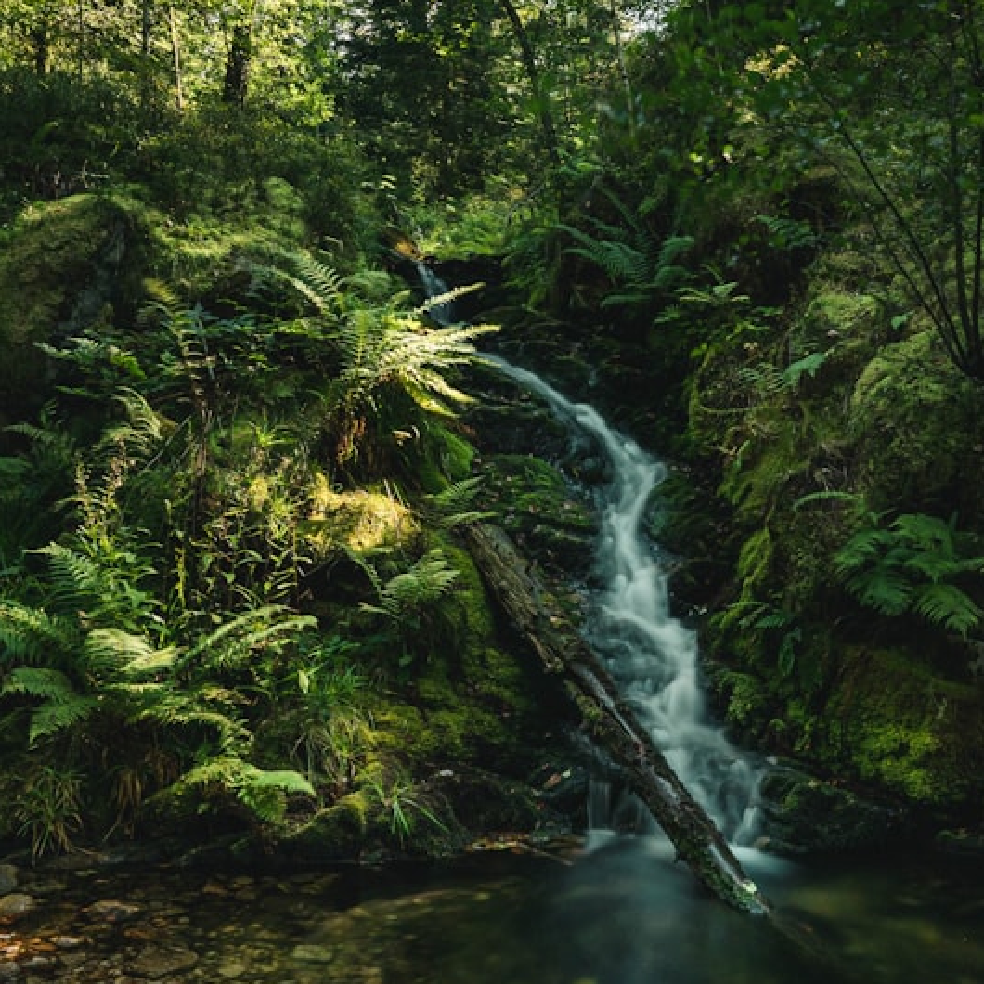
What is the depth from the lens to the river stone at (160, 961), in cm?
325.6
